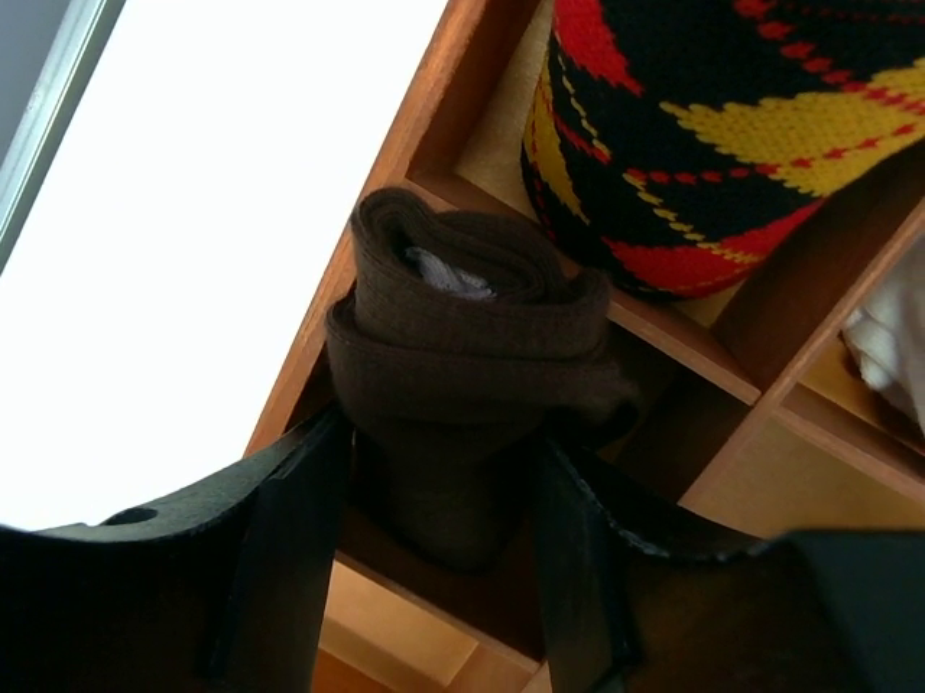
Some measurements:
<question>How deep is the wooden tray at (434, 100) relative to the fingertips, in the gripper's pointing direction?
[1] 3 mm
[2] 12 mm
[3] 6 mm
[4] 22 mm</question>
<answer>[4]</answer>
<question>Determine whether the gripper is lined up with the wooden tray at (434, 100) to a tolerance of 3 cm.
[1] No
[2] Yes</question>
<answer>[1]</answer>
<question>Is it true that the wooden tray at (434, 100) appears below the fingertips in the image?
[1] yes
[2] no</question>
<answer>[2]</answer>
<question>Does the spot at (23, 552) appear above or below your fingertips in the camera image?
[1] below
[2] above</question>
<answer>[1]</answer>
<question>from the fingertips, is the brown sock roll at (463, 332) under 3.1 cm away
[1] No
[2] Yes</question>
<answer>[1]</answer>
